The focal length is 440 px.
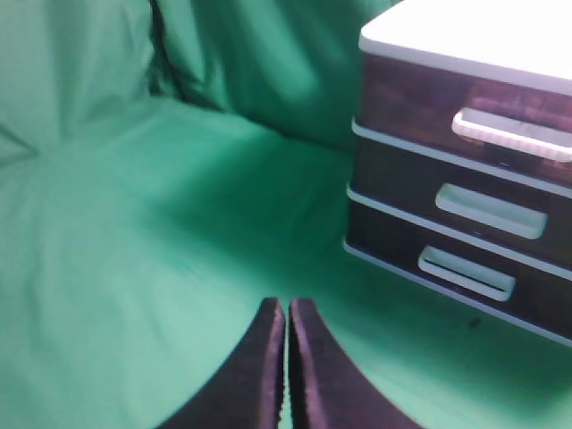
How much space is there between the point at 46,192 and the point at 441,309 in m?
0.659

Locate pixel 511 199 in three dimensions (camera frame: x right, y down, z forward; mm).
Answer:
(219, 2, 433)

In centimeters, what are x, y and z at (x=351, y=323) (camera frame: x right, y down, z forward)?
(7.6, 15.0, 52.3)

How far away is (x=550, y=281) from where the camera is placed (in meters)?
0.452

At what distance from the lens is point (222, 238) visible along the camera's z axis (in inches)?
25.59

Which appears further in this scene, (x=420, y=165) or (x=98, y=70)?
(x=98, y=70)

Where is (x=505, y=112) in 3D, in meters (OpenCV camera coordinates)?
(0.193, -0.077, 0.393)

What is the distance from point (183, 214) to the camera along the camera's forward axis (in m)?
0.697

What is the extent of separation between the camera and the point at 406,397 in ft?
1.480

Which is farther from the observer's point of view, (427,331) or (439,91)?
(427,331)

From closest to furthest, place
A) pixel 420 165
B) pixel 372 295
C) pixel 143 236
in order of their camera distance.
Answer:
1. pixel 420 165
2. pixel 372 295
3. pixel 143 236

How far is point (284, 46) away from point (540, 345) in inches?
23.95

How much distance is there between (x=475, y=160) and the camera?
43.1 centimetres

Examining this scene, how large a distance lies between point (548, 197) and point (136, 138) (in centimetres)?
73.9

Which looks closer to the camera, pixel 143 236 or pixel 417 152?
pixel 417 152

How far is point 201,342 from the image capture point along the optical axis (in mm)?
513

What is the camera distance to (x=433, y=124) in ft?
1.451

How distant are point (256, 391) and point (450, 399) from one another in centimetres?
44.6

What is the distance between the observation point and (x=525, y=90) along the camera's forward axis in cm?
37.4

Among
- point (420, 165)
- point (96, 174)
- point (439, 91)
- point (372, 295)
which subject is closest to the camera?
point (439, 91)

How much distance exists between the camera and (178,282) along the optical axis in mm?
586

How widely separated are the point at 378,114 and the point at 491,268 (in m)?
0.211

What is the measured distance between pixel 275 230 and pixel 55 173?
0.439m
